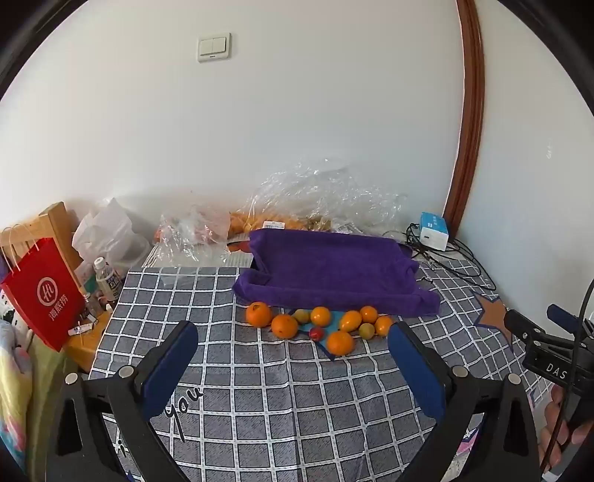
closest to lens, pixel column 410, row 235 or pixel column 377, row 442 - Pixel column 377, row 442
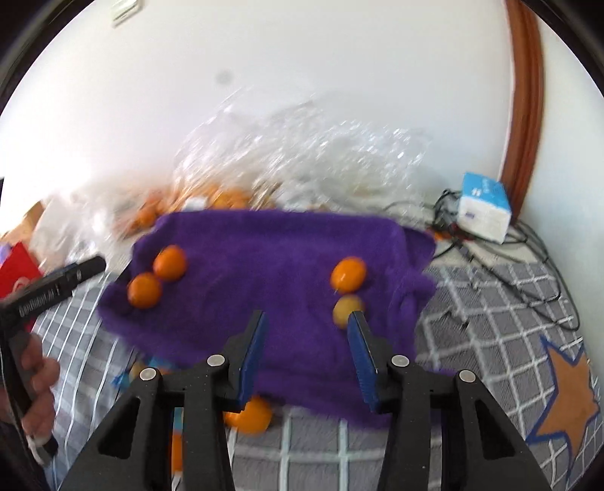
closest to lens, pixel column 475, row 150 or pixel column 351, row 388 - Pixel column 351, row 388
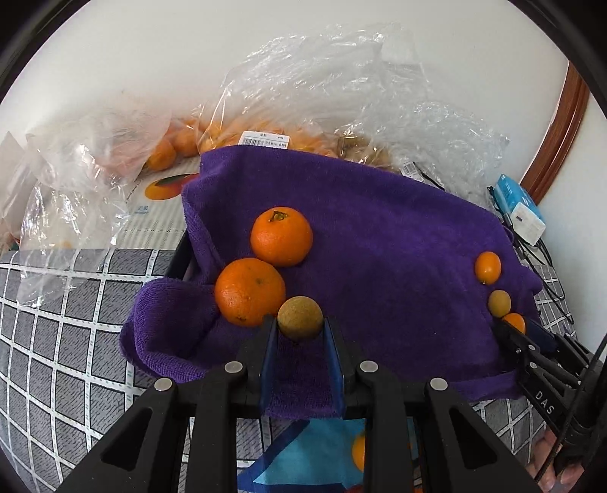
closest to lens, pixel column 260, row 383 or pixel column 243, row 273 - Pixel column 260, row 383
